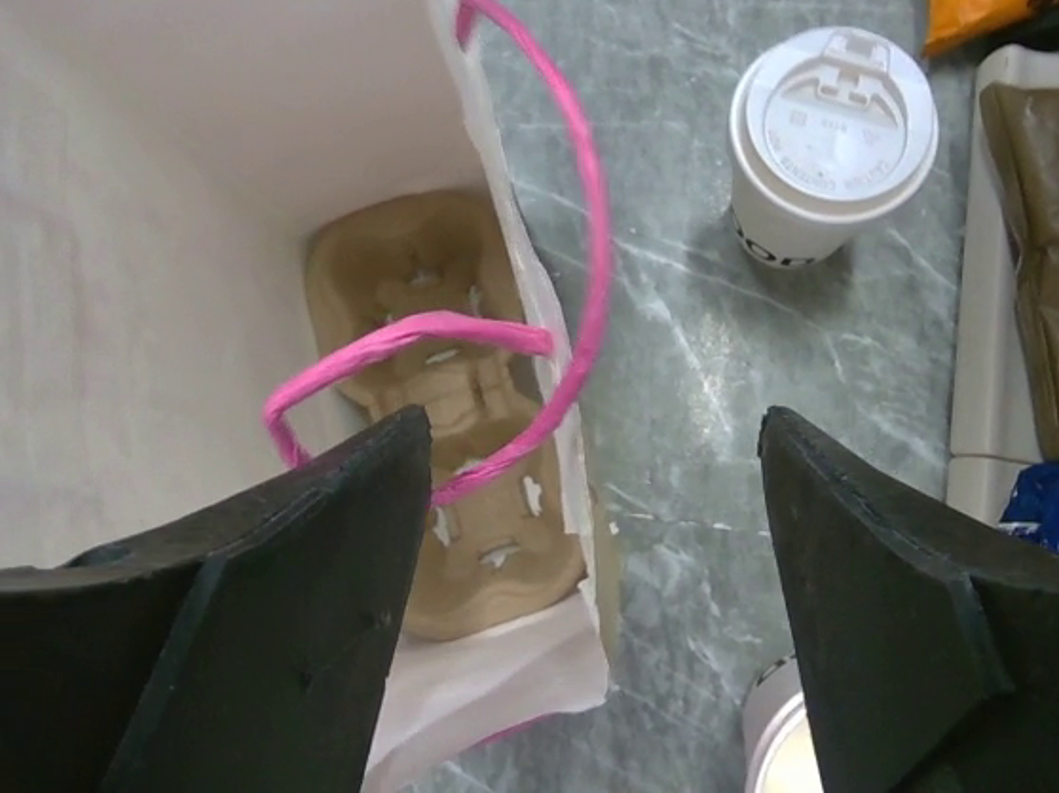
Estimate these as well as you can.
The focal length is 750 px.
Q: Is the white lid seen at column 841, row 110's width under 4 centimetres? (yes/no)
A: no
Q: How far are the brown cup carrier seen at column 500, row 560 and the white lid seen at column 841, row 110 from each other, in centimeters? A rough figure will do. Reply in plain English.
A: Somewhere around 27 centimetres.
